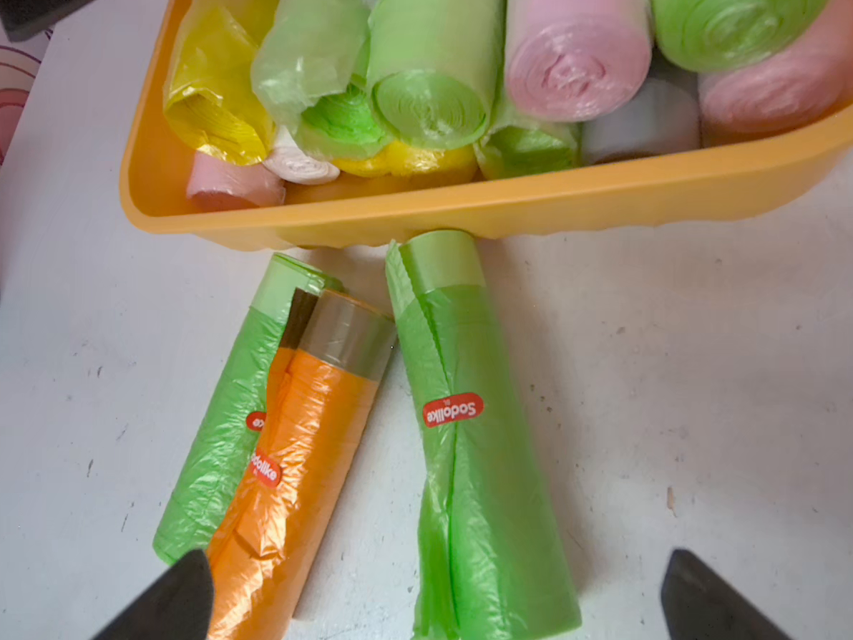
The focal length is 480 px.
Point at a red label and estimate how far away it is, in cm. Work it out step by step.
Pixel: (461, 406)
Endpoints: (424, 416), (483, 402)
Apparent size = sqrt((483 - 424)**2 + (416 - 402)**2) = 61 px
True size ~ 2.4 cm
Distance = focal length * true size / apparent size = 480 * 2.4 / 61 = 18.9 cm
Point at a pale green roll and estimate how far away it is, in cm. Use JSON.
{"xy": [441, 4], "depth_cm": 17.0}
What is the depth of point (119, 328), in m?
0.36
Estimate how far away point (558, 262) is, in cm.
22.4
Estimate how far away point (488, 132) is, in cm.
19.4
